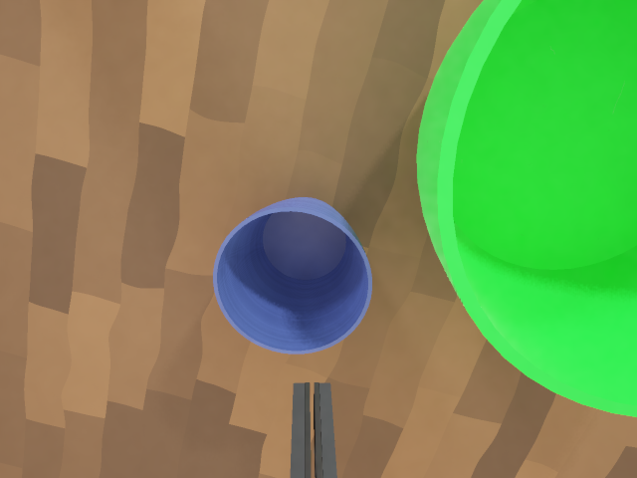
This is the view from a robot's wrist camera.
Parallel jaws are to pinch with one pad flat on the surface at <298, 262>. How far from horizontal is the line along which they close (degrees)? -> 90°.
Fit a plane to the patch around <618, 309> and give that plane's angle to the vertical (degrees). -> 10°.
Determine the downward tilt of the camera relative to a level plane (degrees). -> 72°.
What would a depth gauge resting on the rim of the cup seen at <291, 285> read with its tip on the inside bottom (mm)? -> 50 mm.
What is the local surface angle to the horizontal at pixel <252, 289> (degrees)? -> 81°.
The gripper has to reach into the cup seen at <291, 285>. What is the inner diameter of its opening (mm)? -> 55 mm.
